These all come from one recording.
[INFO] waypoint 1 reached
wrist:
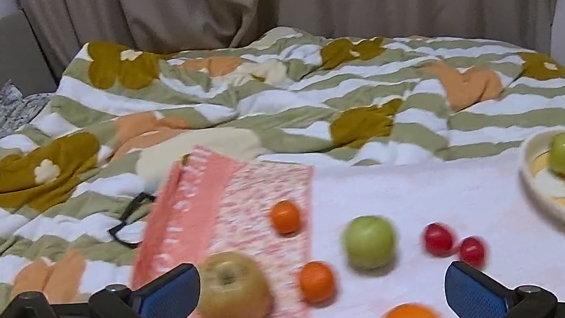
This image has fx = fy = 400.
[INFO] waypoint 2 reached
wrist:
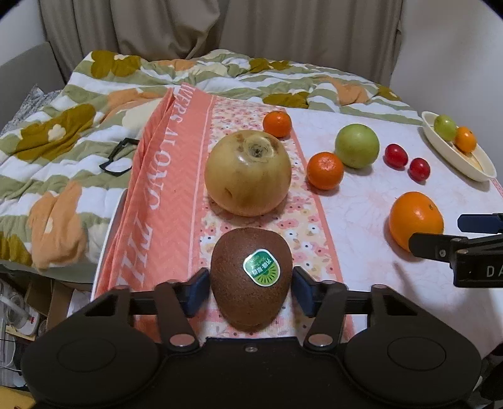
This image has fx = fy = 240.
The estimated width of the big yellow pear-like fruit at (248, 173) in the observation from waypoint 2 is 2.6 in.
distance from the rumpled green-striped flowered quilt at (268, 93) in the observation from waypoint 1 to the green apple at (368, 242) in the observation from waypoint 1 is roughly 29.2 in
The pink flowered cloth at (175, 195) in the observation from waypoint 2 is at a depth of 8.3 in.
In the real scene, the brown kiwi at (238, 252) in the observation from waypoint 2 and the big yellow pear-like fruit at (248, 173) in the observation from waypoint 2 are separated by 2.4 in, point to point.
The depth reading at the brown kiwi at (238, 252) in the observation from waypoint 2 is 5.1 in.
